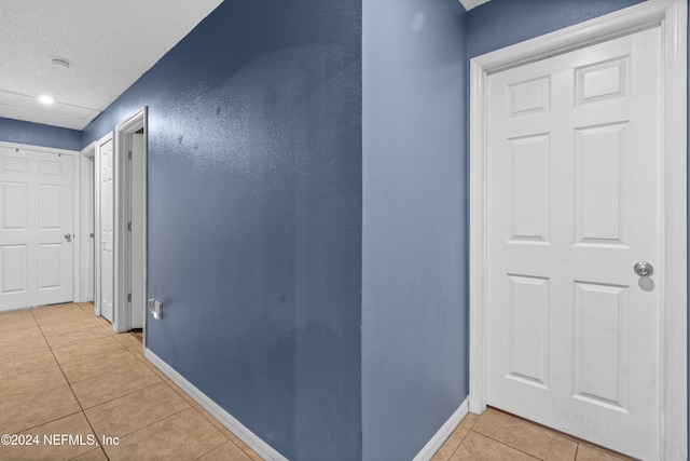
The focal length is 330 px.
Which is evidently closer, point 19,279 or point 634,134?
point 634,134

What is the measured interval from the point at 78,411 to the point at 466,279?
2.49 meters

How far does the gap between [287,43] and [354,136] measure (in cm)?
64

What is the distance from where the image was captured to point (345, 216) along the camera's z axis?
4.25 feet

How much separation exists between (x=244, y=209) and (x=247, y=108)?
0.53m

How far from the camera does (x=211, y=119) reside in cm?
203

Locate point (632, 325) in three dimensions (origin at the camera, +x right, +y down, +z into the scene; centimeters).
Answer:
(139, 46, 161)

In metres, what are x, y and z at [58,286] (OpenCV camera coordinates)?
(-3.94, 0.77, 4.60)

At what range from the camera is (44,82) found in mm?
3078

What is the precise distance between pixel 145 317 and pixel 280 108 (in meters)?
2.29

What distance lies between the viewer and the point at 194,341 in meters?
2.19

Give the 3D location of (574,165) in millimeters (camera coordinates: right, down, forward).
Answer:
(1193, -337, 1740)

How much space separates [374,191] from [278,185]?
507mm

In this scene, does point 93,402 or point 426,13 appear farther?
point 93,402

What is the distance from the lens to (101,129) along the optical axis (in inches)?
153

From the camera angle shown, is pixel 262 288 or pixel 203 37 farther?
pixel 203 37

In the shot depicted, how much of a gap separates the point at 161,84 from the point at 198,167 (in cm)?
100

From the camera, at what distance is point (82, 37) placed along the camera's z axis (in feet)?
7.64

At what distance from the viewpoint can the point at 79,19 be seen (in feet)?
7.00

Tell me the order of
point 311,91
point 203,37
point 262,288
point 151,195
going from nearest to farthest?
point 311,91
point 262,288
point 203,37
point 151,195

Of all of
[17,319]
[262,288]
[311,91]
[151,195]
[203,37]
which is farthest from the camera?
[17,319]

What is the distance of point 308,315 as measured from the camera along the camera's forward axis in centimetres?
144

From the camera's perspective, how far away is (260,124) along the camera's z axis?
5.49 ft
